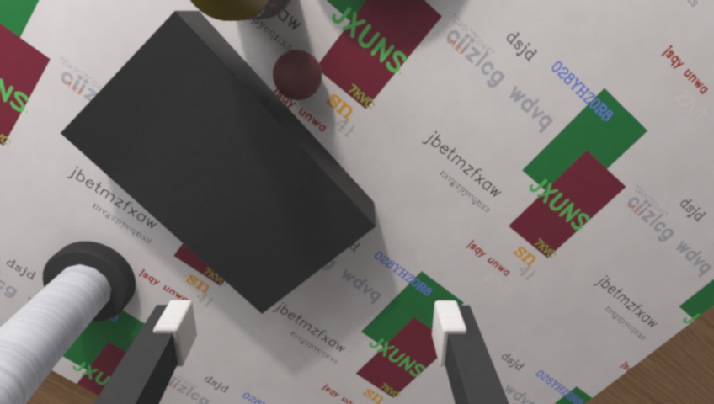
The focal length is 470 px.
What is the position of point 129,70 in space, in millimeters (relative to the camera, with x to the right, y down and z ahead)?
(-180, -104, 372)

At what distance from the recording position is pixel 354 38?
41.9cm

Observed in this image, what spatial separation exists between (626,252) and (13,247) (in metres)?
0.651

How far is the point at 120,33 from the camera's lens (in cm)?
41.9

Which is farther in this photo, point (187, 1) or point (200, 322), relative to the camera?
point (200, 322)

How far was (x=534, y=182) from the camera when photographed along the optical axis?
469 mm

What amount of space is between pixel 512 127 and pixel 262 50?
244mm

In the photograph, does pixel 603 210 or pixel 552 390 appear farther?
pixel 552 390

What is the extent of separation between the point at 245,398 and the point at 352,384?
0.437ft

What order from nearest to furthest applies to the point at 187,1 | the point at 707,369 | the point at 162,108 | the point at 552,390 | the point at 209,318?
the point at 162,108 → the point at 187,1 → the point at 209,318 → the point at 552,390 → the point at 707,369

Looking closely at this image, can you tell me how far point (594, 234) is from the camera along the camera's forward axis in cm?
49.0

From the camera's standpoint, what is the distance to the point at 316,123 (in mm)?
448

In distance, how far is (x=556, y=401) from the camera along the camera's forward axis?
57.5 centimetres

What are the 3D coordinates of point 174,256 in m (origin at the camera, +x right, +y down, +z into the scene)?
(-0.195, 0.058, 0.503)

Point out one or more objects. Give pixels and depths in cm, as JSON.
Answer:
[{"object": "box", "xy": [221, 162], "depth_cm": 40.0}, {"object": "ball", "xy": [297, 75], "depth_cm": 39.0}]

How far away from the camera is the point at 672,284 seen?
512 mm

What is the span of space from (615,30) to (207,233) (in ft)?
1.332

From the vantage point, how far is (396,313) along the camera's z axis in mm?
528
